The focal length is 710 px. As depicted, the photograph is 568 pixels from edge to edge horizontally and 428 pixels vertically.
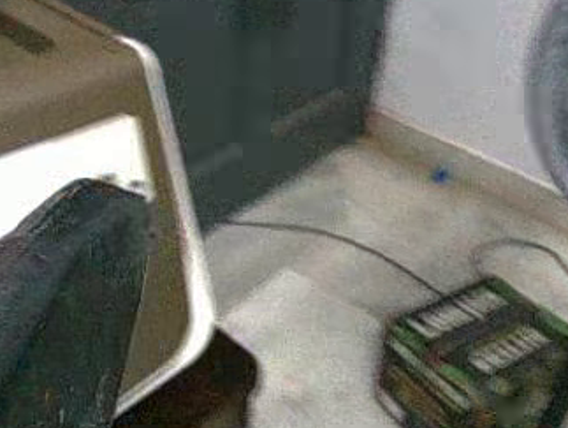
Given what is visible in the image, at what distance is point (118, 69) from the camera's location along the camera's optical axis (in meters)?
0.375

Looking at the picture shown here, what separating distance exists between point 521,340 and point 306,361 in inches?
12.49

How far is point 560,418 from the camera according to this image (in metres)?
0.793

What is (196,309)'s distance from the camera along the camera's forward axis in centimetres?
44.9

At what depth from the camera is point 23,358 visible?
0.066 m

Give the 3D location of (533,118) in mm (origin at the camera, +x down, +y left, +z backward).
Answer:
(-71, -188, -529)

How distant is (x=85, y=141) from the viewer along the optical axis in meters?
0.367

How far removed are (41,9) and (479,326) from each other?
2.418 ft

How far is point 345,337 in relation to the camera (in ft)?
3.697

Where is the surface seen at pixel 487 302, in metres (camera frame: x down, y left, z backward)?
(0.125, -0.290, -1.017)

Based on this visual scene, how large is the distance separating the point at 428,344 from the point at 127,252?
901 millimetres

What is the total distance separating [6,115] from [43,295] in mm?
291

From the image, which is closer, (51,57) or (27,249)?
(27,249)

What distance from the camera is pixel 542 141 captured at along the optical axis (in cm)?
52.8

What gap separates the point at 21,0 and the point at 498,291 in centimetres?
80.2

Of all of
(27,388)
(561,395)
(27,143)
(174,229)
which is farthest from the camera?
(561,395)

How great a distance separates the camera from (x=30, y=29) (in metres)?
0.410

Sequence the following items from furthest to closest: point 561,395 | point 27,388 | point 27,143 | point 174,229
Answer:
point 561,395
point 174,229
point 27,143
point 27,388

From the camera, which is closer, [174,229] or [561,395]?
[174,229]

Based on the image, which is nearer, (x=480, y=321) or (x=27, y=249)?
(x=27, y=249)

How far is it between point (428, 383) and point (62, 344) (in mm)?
901

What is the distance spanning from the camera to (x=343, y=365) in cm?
108.6

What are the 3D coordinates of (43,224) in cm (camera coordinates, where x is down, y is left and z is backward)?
(0.1, 2.7, -8.1)
